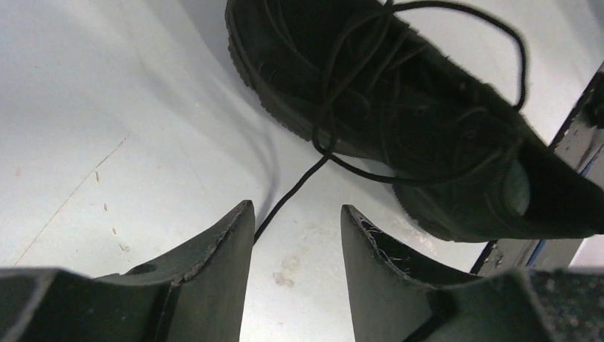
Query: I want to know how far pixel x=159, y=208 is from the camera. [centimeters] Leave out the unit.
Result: 20.3
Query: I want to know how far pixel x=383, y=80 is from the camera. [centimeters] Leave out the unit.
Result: 17.1
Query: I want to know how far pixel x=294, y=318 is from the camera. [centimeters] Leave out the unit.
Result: 24.6
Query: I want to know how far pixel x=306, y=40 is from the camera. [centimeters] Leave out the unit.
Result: 16.7
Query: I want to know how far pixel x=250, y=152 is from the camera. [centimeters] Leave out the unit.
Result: 22.4
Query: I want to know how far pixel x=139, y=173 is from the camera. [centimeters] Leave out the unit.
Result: 19.7
